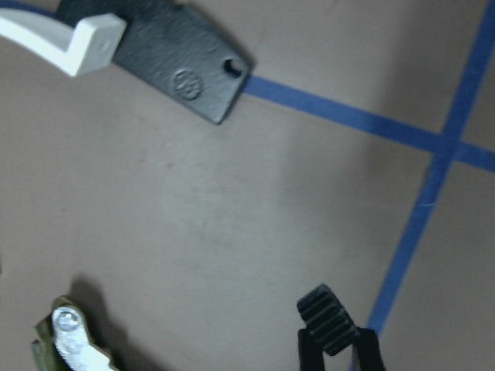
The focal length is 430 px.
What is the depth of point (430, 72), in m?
0.206
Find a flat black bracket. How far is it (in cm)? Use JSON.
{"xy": [164, 63], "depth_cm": 20.4}
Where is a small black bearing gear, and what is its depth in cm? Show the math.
Position in the image: (325, 319)
Edge pixels: (307, 294), (345, 348)
Size in pixels = √((345 − 307)² + (348 − 294)²) = 66 px
Actual size ≈ 2.3 cm
Distance from the camera = focal length × actual size ÷ size in pixels = 430 × 2.3 ÷ 66 = 15.0 cm
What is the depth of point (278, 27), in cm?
20.5
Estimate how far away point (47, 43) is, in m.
0.178
